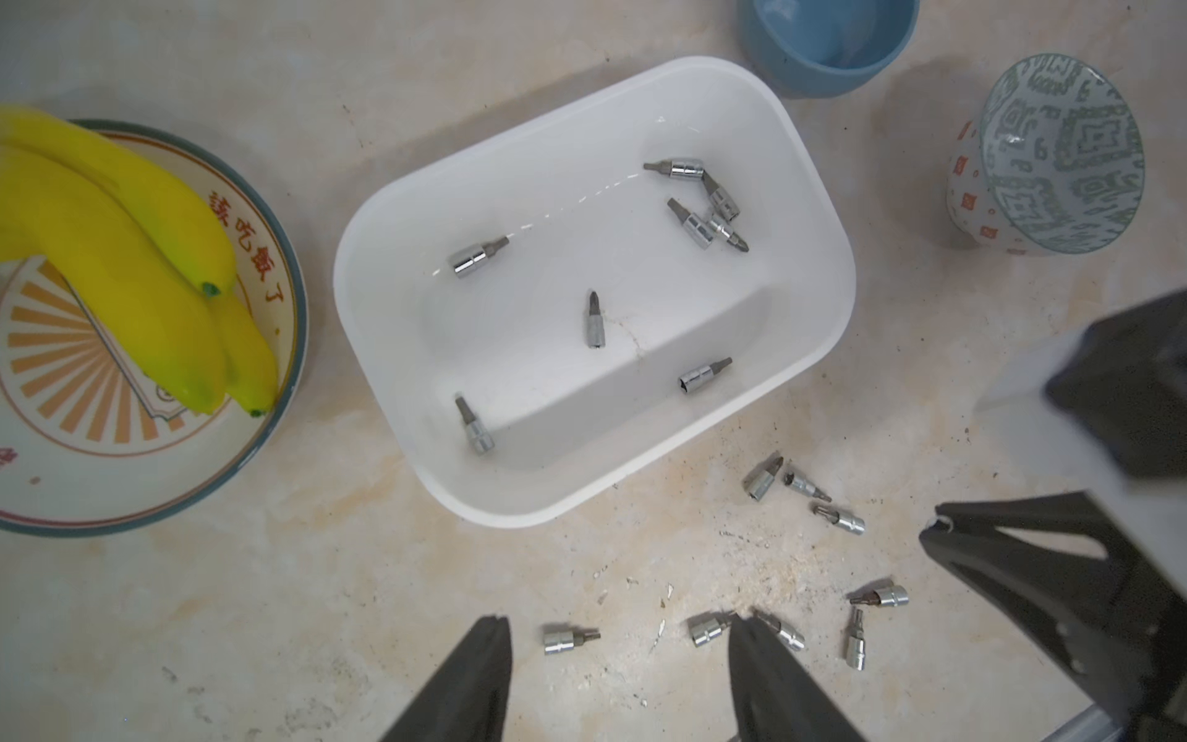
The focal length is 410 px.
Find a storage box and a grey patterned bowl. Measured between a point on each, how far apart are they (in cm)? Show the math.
Storage box: at (373, 283), depth ≈ 21.0 cm
Grey patterned bowl: at (1067, 147), depth ≈ 27.6 cm
Offset in the image plane ≈ 43.8 cm
Depth offset = 27.6 - 21.0 = 6.6 cm
Total distance = √(offset in the image plane² + depth offset²) = √(43.8² + 6.6²) = 44.3 cm
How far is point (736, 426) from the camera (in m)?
0.27
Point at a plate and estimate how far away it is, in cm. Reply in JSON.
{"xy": [257, 257], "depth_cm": 23.0}
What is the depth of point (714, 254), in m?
0.27
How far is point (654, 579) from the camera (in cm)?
25.8
